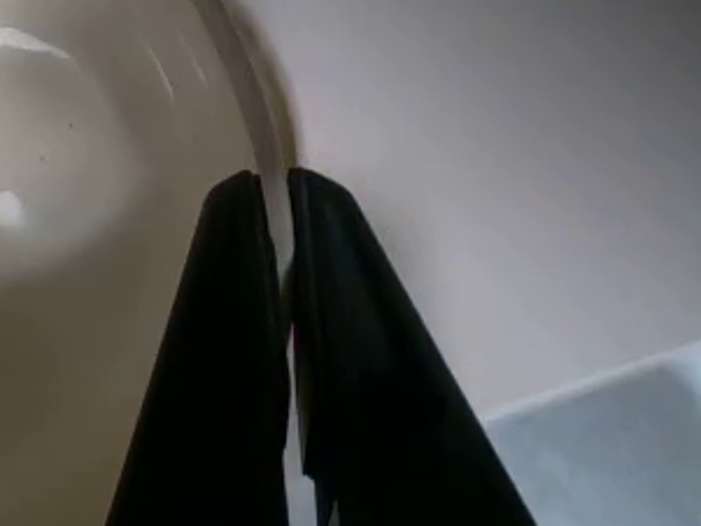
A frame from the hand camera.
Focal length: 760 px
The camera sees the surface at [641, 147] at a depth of 20.6cm.
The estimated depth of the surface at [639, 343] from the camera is 19.8cm.
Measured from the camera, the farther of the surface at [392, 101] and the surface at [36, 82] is the surface at [392, 101].
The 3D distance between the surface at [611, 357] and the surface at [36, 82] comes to 15.4cm.
